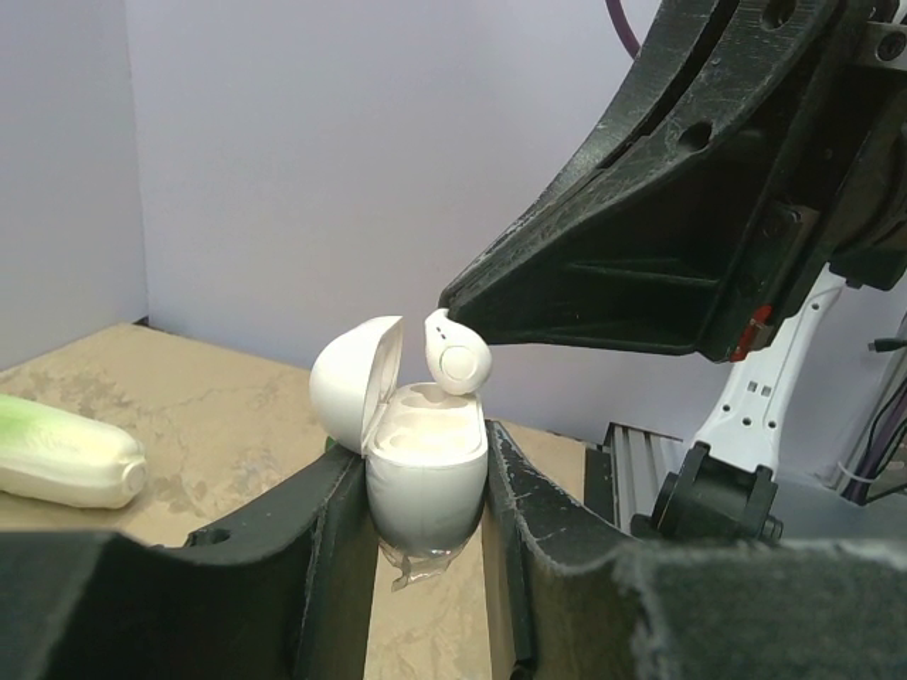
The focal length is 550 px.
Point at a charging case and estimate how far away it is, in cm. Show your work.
Pixel: (420, 438)
Edges: (355, 327), (467, 539)
Span in the image = sqrt((467 - 355)^2 + (539 - 327)^2) = 240 px
Real span ≈ 4.7 cm
Distance from the camera = focal length * real span / span in the image = 550 * 4.7 / 240 = 10.8 cm
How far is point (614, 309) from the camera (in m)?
0.168
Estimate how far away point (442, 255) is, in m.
0.735
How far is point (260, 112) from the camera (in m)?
0.722
